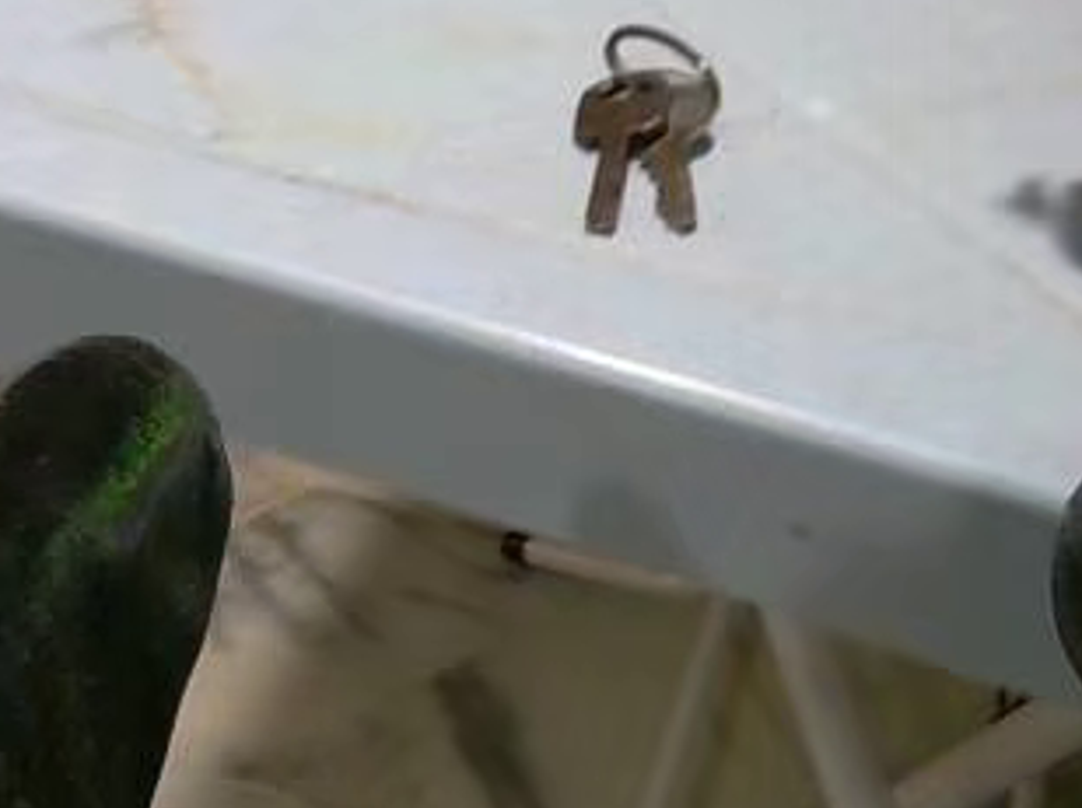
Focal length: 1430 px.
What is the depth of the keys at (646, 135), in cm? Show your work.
Real size ≈ 2.8 cm
Edge pixels: (576, 122), (710, 148)
Size in pixels = √((710 - 576)² + (148 - 122)²) = 136 px
Depth = focal length · real size / size in pixels = 1430 · 2.8 / 136 = 29.4 cm
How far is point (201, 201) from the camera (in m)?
0.259
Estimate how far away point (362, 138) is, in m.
0.281
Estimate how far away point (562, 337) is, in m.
0.237
